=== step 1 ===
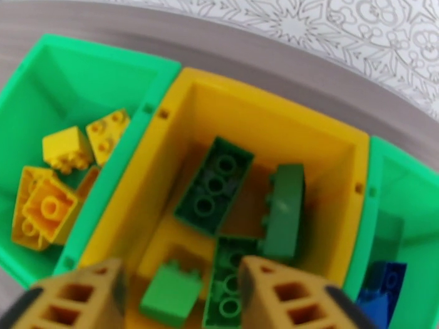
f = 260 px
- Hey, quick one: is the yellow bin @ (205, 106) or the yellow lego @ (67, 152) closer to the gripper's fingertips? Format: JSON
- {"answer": "yellow bin"}
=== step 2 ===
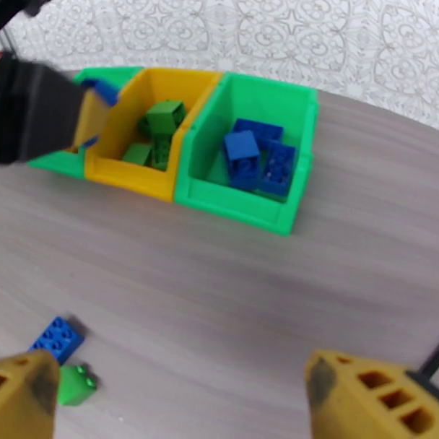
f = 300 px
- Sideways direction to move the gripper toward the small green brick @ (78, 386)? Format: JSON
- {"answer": "left"}
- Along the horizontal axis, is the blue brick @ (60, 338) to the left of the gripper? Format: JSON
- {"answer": true}
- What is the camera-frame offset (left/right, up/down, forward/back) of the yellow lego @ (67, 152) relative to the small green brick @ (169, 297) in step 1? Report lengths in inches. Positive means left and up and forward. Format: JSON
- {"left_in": 3.0, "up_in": 3.7, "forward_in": 1.2}
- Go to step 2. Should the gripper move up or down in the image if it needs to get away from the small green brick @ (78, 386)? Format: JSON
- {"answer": "up"}
